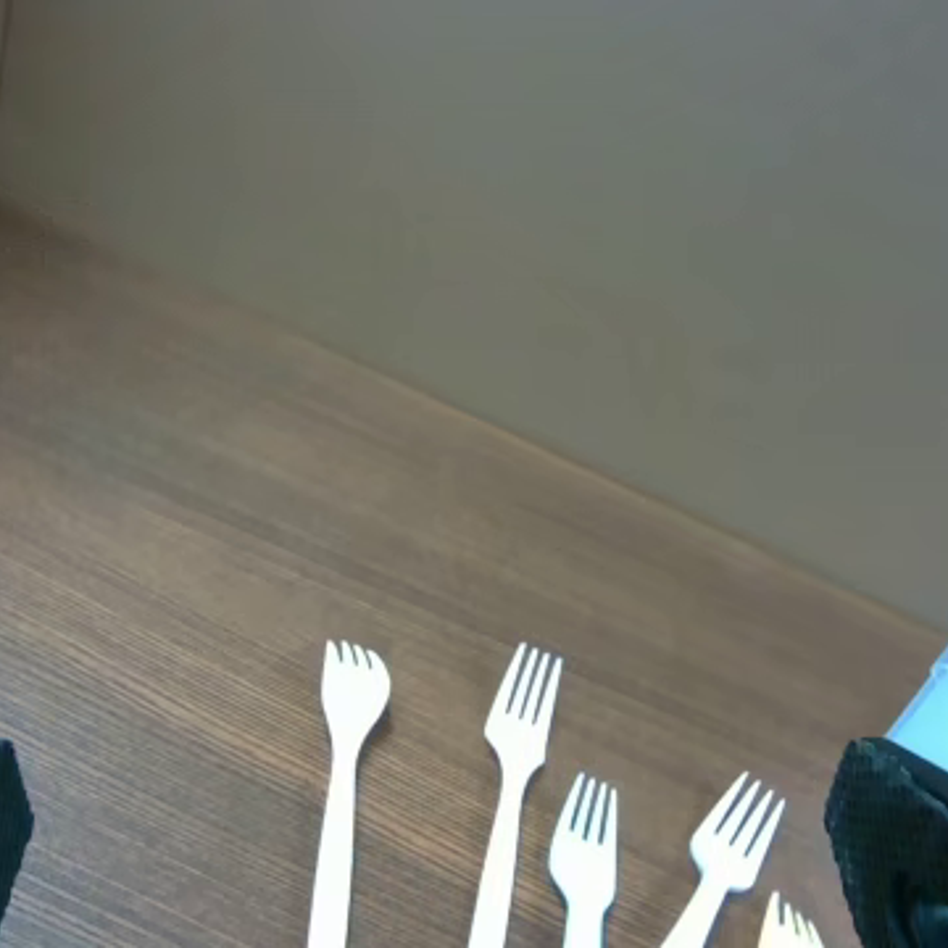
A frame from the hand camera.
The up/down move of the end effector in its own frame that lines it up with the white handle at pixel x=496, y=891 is 0.187 meters down.
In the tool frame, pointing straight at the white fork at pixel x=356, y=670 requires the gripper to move down.
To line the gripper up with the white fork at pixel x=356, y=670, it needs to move 0.032 meters to the left.
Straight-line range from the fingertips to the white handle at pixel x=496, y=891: 0.229 meters.
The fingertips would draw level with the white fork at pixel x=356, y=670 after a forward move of 0.207 meters.
